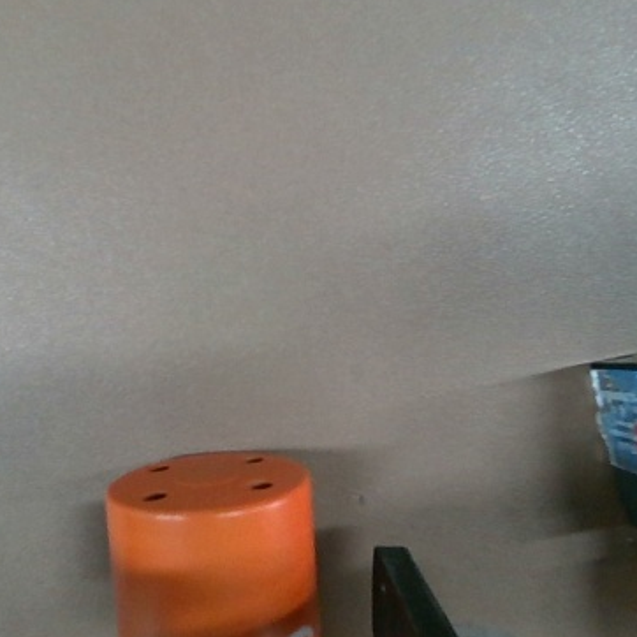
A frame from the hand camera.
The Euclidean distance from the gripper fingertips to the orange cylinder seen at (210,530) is 4.0 cm.
